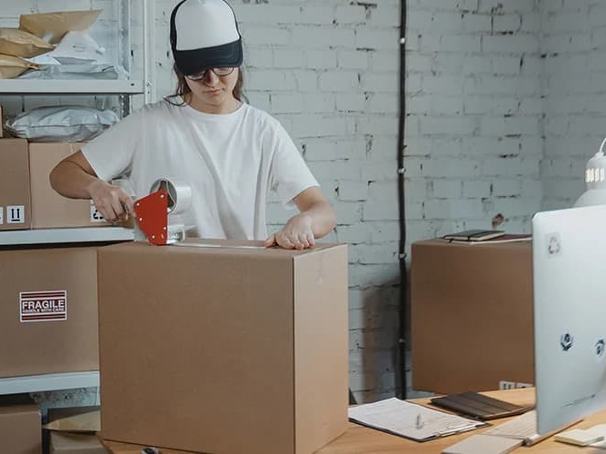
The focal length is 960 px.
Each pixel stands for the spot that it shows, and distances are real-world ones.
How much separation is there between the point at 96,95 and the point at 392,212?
3.94ft

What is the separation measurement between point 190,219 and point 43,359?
2.84ft

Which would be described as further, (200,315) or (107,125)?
(107,125)

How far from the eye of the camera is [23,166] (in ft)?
9.00

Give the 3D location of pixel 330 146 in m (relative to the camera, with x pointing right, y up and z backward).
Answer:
(0.10, 0.30, -3.54)

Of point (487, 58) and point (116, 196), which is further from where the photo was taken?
point (487, 58)

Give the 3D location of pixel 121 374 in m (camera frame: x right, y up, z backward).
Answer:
(-0.32, -0.26, -1.66)

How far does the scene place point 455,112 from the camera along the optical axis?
12.3ft

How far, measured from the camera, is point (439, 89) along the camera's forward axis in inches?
146

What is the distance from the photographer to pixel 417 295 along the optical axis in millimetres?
3343

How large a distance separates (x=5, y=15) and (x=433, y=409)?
1954 mm

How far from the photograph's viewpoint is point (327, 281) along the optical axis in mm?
1666

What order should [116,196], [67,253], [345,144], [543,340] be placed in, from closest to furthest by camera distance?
[543,340], [116,196], [67,253], [345,144]

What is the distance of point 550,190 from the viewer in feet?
12.6

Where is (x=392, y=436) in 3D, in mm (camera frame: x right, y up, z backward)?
(165, -385, -1776)

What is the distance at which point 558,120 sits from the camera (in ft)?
12.4

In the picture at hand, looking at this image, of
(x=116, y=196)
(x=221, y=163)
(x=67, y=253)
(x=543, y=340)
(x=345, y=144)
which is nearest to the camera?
(x=543, y=340)

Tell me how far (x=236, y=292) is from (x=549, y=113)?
2564mm

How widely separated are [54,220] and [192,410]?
1.36 metres

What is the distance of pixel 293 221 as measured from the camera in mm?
1812

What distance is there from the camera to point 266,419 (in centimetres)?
156

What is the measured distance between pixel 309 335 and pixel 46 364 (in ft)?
4.76
